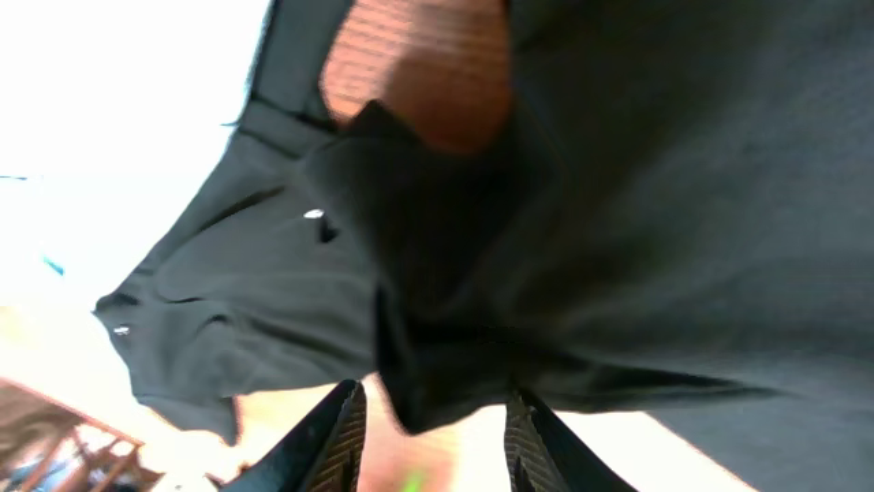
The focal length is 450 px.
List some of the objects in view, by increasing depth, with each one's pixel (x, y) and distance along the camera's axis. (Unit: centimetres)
black cloth: [672, 209], 14.7 cm
black cloth: [246, 291], 23.4 cm

